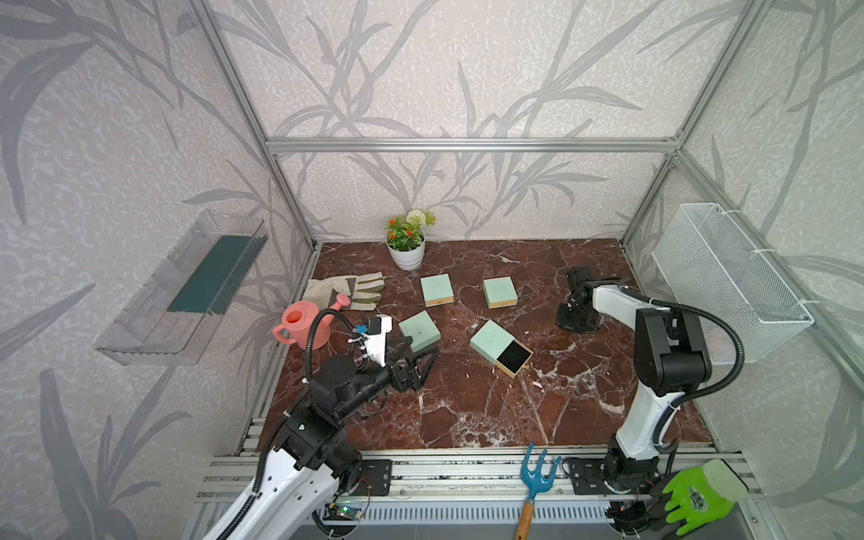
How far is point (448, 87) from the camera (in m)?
0.863
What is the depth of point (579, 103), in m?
0.899
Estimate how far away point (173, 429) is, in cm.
67.5
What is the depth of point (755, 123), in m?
0.750
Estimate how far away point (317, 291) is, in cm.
108.6
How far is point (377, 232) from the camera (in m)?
1.246
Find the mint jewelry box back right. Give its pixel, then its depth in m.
(500, 292), 1.055 m
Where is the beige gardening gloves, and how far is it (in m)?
(364, 291), 1.076 m
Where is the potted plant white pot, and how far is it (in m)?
(412, 259), 1.095 m
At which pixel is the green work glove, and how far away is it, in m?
(703, 495), 0.715 m
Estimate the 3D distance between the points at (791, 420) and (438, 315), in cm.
83.3
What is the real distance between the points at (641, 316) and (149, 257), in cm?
88.7
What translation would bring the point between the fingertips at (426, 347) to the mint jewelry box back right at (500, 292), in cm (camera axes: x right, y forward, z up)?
20.5, 36.8, 8.9
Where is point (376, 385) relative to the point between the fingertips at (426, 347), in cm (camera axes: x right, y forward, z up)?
-8.2, -9.0, -4.7
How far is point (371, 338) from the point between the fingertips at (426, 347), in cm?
13.2
